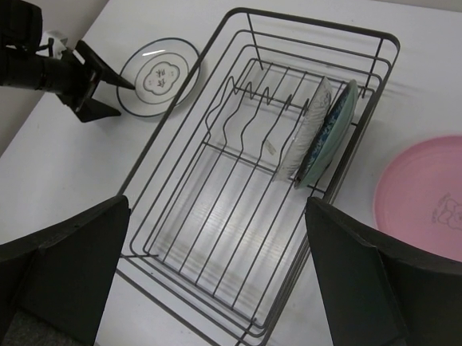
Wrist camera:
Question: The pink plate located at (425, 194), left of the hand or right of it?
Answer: The answer is right.

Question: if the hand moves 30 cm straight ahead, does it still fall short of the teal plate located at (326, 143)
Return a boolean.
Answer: false

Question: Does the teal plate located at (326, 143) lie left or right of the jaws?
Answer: I'm going with right.

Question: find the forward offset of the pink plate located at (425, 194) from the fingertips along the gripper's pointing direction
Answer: 14.4 cm from the fingertips.

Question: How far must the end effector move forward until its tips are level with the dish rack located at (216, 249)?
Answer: That'd be 11.6 cm.

